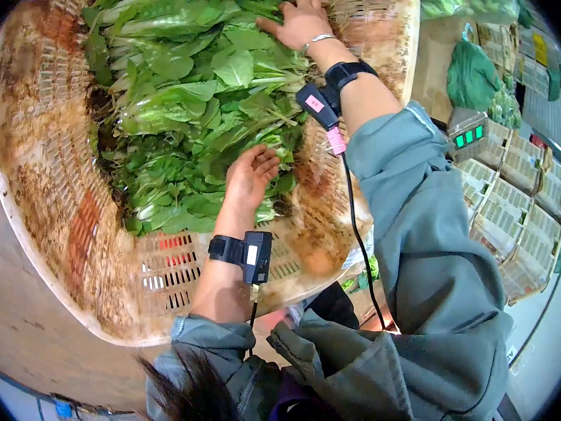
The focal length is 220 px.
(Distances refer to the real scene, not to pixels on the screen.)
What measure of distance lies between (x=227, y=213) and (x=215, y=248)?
0.180 feet

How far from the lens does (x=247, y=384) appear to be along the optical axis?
0.170 meters

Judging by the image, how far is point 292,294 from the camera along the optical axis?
36.9cm

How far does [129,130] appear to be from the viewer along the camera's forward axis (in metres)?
0.295

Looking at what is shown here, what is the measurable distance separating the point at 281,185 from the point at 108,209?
15.55 inches

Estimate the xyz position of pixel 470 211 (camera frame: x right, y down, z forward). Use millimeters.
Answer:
(1117, 6, 892)

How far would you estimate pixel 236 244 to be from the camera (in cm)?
29.0

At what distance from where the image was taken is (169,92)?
25.8 cm

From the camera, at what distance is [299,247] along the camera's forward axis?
0.459 m

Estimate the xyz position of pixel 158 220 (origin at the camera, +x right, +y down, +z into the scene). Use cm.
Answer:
(-27.3, 2.2, 42.9)

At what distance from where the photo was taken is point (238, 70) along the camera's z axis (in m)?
0.271

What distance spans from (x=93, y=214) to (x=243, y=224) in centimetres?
26.3

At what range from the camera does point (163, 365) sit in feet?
0.576

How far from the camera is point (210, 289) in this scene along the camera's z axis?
0.264 metres

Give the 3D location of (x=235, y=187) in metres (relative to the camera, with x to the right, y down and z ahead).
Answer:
(-0.066, -0.035, 0.312)
